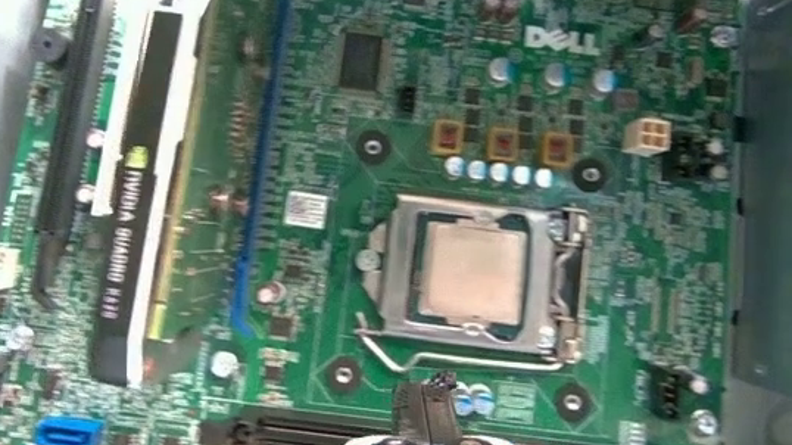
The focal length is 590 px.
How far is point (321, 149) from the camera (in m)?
0.20
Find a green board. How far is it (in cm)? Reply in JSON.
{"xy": [655, 305], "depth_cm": 19.4}
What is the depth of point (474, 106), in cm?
20.2
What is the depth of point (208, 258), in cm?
15.0
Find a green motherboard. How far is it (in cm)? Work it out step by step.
Location: (455, 117)
Opposite edges: (11, 188), (730, 233)
Size in the image = √((730 - 11)² + (233 - 188)²) = 720 px
Actual size ≈ 24.4 cm
Depth = focal length · actual size / size in the image = 590 · 24.4 / 720 = 20.0 cm
